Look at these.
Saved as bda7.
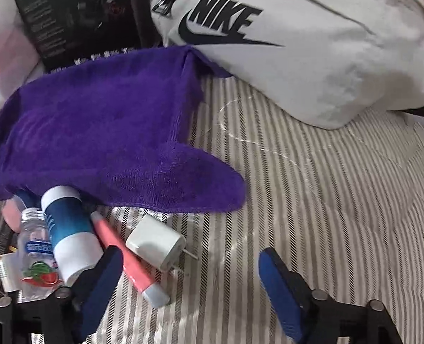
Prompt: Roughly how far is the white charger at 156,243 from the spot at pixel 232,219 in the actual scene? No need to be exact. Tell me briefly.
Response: It's about 6 centimetres.

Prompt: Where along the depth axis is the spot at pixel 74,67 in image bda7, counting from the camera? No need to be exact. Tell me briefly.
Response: It's about 26 centimetres away.

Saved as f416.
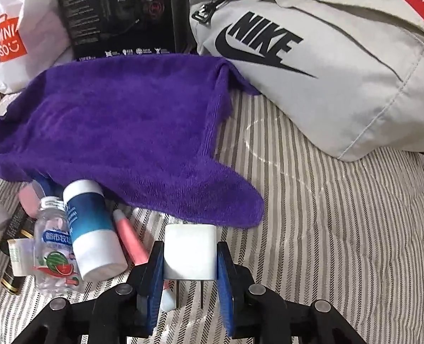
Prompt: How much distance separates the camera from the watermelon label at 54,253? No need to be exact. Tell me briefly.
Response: Close to 12 centimetres.

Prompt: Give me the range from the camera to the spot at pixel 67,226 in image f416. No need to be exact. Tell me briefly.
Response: Roughly 14 centimetres.

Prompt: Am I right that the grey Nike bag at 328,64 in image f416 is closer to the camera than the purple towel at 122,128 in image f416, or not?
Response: yes

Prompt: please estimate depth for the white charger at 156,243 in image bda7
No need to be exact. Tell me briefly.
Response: It's about 12 centimetres away.

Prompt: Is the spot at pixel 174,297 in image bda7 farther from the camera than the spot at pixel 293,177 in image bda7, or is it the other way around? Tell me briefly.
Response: The spot at pixel 293,177 in image bda7 is deeper.

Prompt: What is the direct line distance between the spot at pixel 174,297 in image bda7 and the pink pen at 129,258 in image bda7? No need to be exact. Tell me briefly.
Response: That's roughly 4 centimetres.

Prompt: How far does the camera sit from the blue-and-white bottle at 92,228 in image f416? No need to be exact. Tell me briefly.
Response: 13 centimetres from the camera.

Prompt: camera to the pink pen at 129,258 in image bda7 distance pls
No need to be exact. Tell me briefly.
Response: Maybe 13 centimetres.

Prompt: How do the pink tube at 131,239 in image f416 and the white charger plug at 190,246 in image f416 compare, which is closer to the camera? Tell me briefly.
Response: The white charger plug sits closer.

